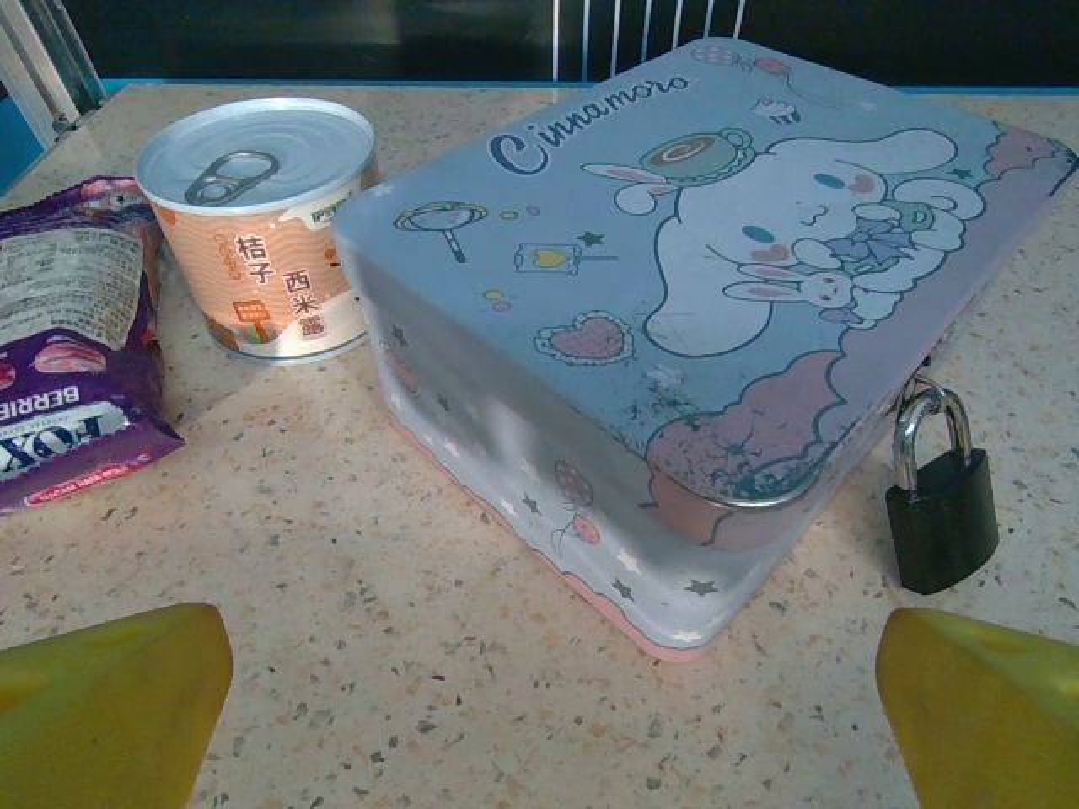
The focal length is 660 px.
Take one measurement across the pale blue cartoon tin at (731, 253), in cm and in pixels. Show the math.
Real size ≈ 18.3 cm
Endpoints: (460, 481), (916, 98)
Size in pixels = √((916 - 460)² + (481 - 98)²) = 596 px
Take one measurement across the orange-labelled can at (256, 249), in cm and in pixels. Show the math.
Real size ≈ 9.3 cm
Endpoints: (256, 100), (256, 358)
Size in pixels = 358 - 100 = 258 px
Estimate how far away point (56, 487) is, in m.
0.179
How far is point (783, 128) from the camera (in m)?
0.192
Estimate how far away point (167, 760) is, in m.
0.081
